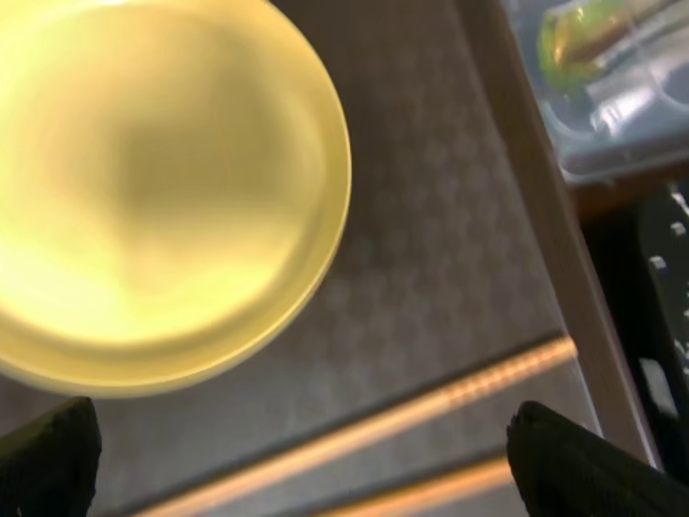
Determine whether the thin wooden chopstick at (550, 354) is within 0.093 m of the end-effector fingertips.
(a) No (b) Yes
(a) No
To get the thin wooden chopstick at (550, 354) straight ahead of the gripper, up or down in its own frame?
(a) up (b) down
(b) down
